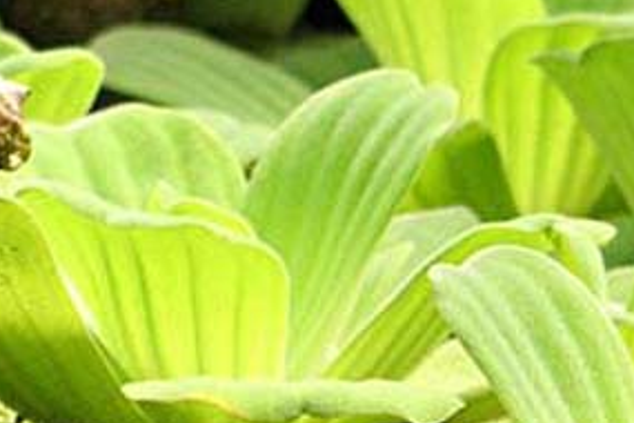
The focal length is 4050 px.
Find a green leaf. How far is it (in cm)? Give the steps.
Pixel: (283, 412)
Edge pixels: (132, 399), (461, 404)
Span in pixels = sqrt((461 - 132)**2 + (404 - 399)**2) = 329 px
True span ~ 5.6 cm
Distance from the camera = focal length * true span / span in pixels = 4050 * 5.6 / 329 = 68.9 cm
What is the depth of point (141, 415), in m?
0.719
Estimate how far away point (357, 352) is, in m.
0.722
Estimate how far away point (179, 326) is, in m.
0.707
